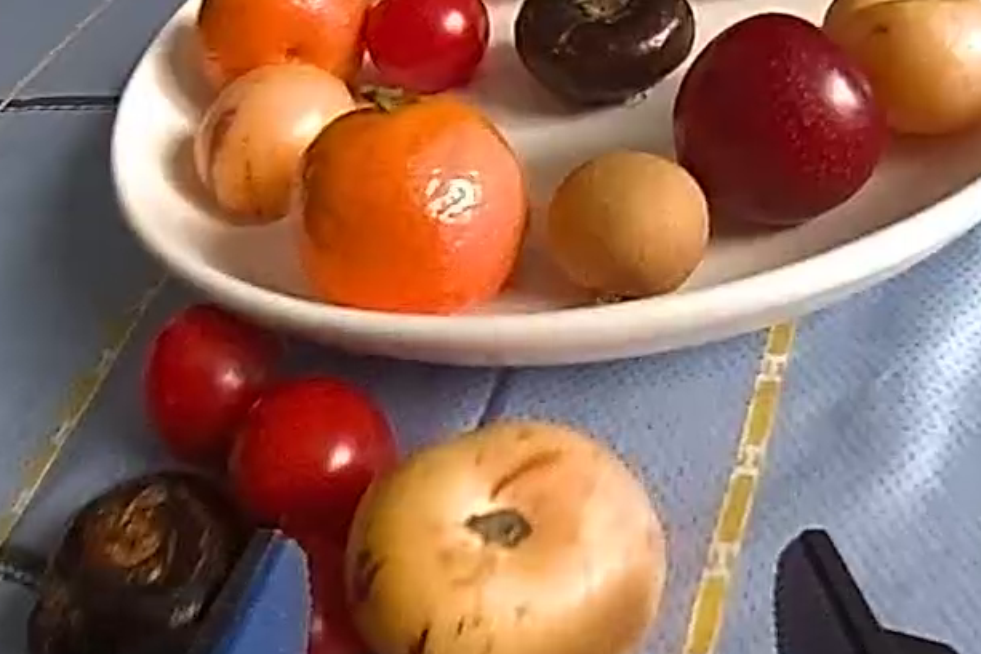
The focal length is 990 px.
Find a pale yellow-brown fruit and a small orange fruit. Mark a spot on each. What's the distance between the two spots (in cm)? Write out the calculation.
Pale yellow-brown fruit: pixel (512, 550), depth ≈ 13.0 cm
Small orange fruit: pixel (413, 197), depth ≈ 17.3 cm
Offset across the image ≈ 5.6 cm
Depth offset = 17.3 − 13.0 = 4.3 cm
Distance = √(offset across the image² + depth offset²) = √(5.6² + 4.3²) = 7.1 cm
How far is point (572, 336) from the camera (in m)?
0.15
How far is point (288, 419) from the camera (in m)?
0.17
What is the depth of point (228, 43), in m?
0.24
